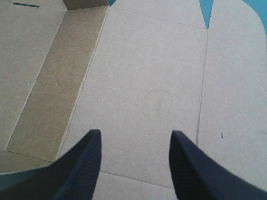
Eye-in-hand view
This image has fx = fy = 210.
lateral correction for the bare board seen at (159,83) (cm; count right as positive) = 4.0
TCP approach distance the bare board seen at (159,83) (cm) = 21.4
